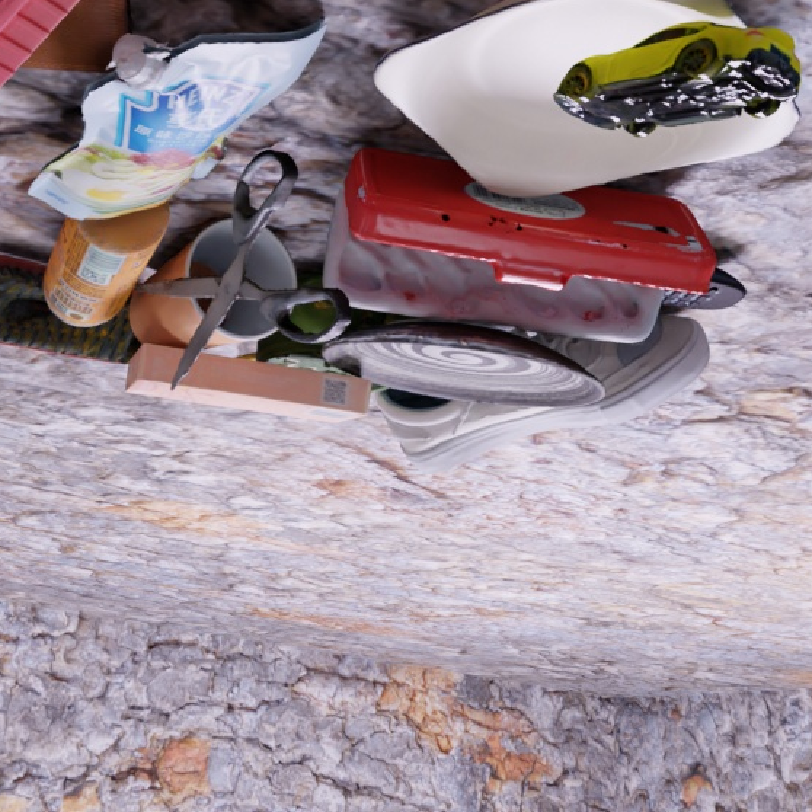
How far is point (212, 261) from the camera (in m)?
0.85
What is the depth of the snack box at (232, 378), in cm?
91.4
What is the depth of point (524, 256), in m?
0.70
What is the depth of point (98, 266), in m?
0.81
